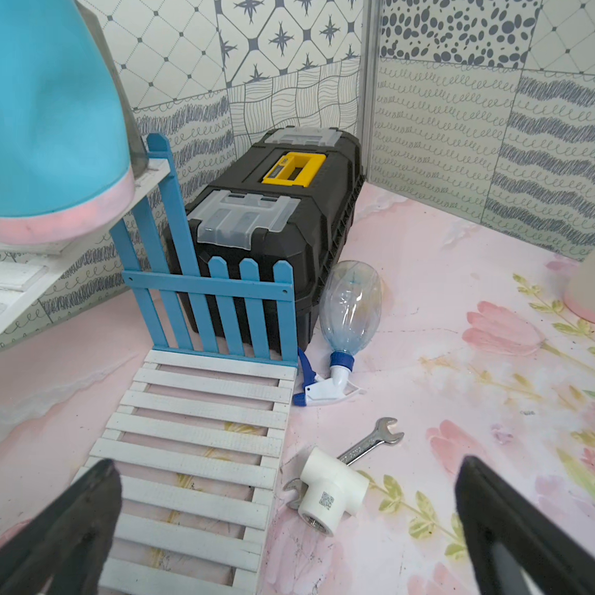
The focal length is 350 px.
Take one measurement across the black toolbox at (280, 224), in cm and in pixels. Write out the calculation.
Actual size ~ 21.7 cm
Edges: (198, 195), (342, 246)
Size in pixels = sqrt((342 - 198)**2 + (246 - 195)**2) = 153 px
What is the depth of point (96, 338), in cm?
54.9
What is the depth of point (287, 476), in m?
0.376
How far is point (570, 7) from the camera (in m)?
0.550
